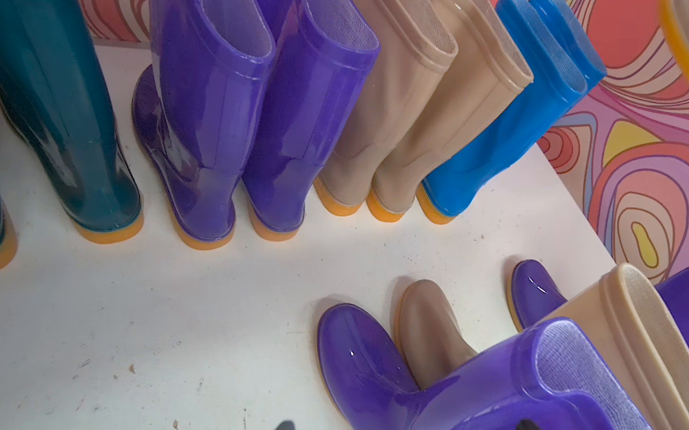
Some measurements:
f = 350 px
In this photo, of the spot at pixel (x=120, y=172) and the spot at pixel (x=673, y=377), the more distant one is the spot at pixel (x=120, y=172).
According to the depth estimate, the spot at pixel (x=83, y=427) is 317 mm from the camera.
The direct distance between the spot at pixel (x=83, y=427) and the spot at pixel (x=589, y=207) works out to 904 mm.
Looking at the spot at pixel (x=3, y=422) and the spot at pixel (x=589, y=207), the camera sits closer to the spot at pixel (x=3, y=422).
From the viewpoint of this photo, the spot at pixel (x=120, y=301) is 375 mm away.
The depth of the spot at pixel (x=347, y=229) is 494 mm.
